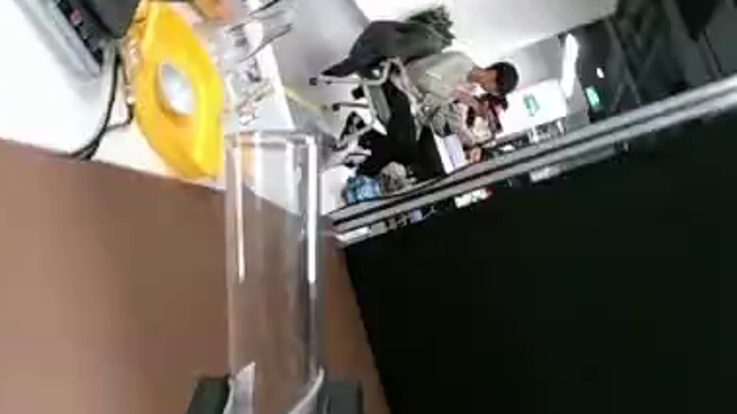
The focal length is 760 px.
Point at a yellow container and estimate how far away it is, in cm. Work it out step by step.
Location: (172, 70)
Edges: (159, 2), (194, 177)
Apparent size = √((194 - 159)² + (177 - 2)²) = 178 px
Actual size ≈ 20.9 cm
Depth = focal length × actual size / apparent size = 760 × 20.9 / 178 = 89.2 cm
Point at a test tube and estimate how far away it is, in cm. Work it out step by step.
Location: (271, 164)
Edges: (232, 380), (321, 380)
Apparent size = 321 - 232 = 89 px
Actual size ≈ 1.6 cm
Depth = focal length × actual size / apparent size = 760 × 1.6 / 89 = 13.7 cm
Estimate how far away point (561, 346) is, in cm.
128.1
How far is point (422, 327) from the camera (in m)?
1.36
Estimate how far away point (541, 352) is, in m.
1.29
